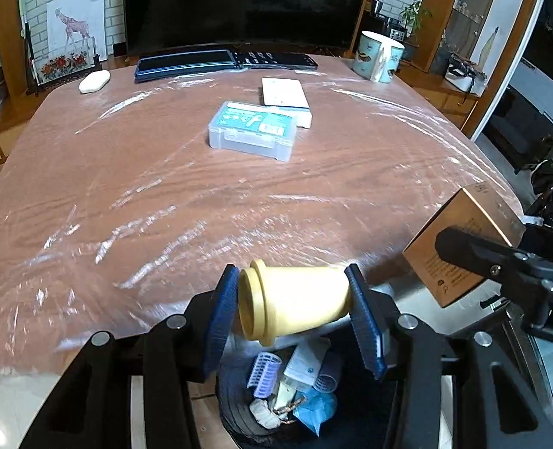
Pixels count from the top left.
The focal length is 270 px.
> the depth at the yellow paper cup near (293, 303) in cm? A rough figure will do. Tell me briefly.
It's roughly 9 centimeters from the lens.
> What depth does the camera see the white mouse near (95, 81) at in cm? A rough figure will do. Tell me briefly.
About 29 centimeters from the camera.
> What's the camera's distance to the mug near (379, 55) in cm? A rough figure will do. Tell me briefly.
Estimated at 36 centimeters.
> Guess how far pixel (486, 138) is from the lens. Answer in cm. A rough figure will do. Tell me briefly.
It's 219 centimeters away.
